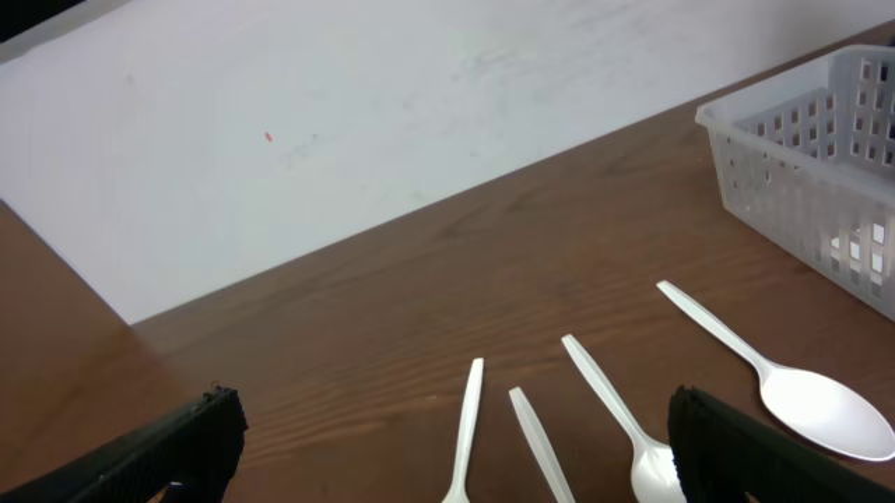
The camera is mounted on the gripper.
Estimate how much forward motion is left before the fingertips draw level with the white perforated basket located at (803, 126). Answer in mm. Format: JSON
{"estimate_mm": 289}
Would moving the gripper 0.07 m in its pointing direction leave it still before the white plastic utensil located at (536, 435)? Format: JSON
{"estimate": true}
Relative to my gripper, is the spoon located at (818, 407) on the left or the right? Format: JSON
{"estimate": "right"}
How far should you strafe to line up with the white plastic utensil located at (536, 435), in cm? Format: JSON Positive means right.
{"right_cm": 5.2}
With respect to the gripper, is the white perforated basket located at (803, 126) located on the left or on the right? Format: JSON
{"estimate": "right"}
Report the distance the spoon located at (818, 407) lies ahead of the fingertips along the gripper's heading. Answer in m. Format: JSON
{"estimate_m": 0.093}
